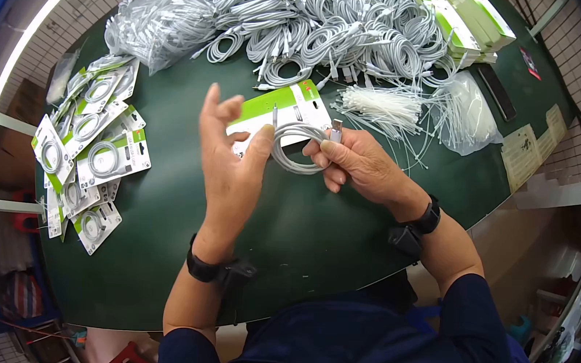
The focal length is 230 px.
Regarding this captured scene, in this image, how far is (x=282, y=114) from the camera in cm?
38.4

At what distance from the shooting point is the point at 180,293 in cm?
26.6

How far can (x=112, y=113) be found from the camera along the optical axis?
0.370 m

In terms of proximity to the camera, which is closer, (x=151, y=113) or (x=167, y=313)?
(x=167, y=313)

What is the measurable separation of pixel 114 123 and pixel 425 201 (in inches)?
25.40

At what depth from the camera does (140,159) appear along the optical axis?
0.405 metres

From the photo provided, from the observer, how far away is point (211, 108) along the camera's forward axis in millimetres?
238

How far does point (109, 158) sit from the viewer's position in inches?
14.12

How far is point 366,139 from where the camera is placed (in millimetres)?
267

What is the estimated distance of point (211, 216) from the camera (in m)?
0.239

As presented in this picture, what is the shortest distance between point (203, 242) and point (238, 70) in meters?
0.355

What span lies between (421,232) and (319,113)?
0.260 metres

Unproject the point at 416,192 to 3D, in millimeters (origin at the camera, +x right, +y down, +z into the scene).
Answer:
(167, 15, 266)

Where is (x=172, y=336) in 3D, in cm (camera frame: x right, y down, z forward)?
(-17.3, 23.6, 24.5)

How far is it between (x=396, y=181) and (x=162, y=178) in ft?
1.416

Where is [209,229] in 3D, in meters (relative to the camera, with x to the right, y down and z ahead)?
(-0.093, 0.055, 0.243)

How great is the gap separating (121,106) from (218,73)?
0.785 ft

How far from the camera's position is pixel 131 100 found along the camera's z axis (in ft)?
1.440

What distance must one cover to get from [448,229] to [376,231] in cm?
14.2
